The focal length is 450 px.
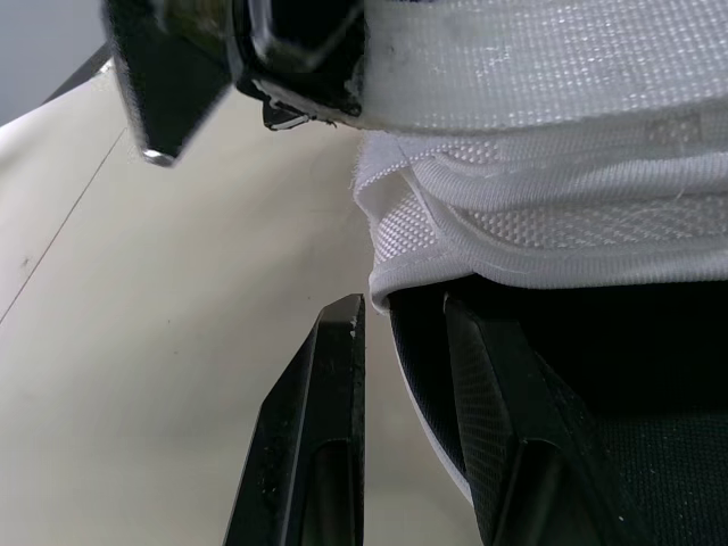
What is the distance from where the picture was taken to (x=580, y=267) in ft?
0.248

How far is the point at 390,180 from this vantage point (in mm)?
98

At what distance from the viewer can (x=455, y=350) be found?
84mm

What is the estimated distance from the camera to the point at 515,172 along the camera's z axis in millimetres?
73

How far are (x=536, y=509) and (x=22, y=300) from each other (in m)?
0.309

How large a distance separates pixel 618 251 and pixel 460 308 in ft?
0.092

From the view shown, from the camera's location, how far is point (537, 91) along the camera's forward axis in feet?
0.197

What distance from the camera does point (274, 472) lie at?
0.058 meters

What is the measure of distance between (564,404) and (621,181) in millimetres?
35

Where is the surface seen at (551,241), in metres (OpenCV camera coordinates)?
(0.032, -0.005, 0.076)

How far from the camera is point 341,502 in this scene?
0.062 m

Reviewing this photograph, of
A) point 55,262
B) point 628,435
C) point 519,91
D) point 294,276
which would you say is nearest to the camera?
point 519,91

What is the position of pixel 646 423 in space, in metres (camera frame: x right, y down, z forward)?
(0.053, 0.028, 0.084)

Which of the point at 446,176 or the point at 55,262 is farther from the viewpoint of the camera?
the point at 55,262

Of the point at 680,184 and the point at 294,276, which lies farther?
the point at 294,276

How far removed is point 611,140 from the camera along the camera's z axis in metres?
0.065

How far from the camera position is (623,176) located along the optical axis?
0.222 ft

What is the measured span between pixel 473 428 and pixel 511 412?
0.044 ft

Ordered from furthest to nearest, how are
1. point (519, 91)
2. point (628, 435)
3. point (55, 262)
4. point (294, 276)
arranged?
point (55, 262)
point (294, 276)
point (628, 435)
point (519, 91)

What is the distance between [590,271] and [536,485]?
0.036 meters

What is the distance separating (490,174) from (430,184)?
0.013m

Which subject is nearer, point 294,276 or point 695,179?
point 695,179

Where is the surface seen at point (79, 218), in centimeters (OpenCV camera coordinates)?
(-19.3, -3.7, 30.2)
